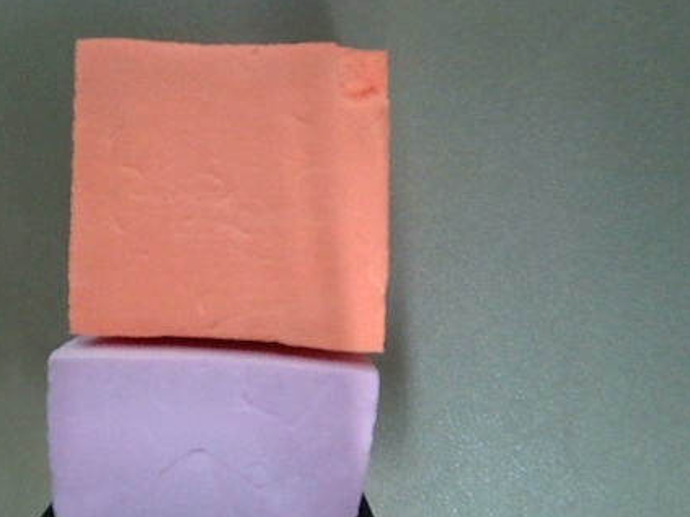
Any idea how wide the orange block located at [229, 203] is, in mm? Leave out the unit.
59
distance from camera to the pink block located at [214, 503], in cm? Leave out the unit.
11.3
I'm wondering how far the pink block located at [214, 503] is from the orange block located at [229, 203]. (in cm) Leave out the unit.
5.4
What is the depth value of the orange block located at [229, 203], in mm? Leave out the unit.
115
